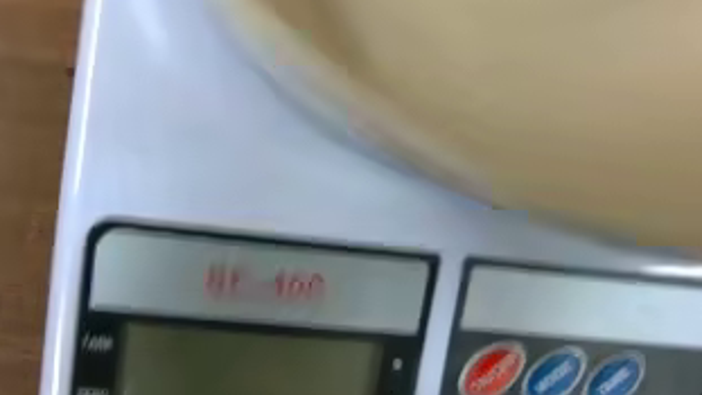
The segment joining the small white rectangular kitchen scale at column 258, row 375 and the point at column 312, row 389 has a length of 1.1 centimetres.
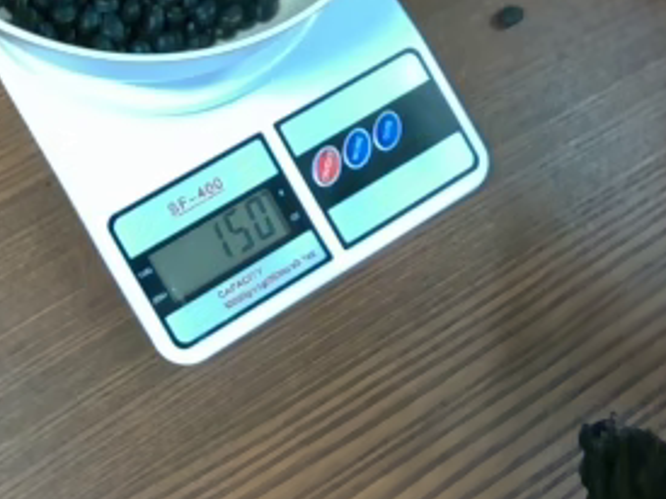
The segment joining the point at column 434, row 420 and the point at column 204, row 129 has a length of 14.5 centimetres.
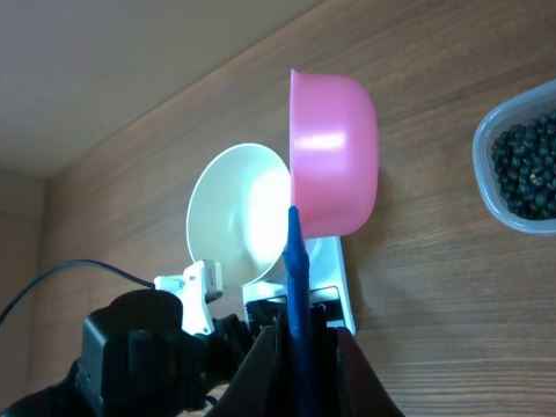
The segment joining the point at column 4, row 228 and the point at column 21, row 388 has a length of 37.4 centimetres.
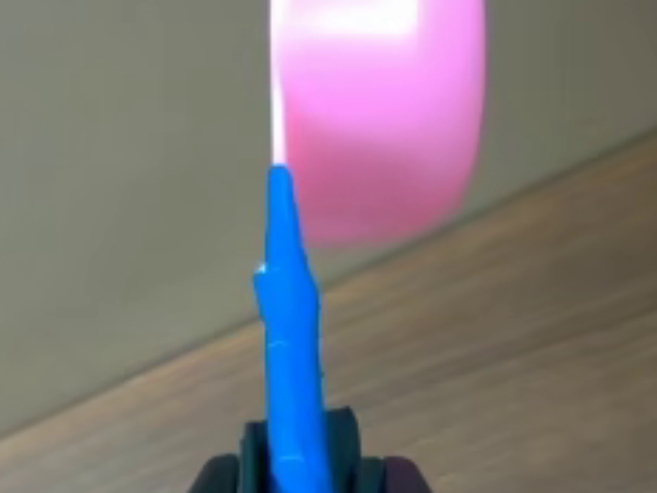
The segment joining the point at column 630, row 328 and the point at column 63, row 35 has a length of 36.3 centimetres.
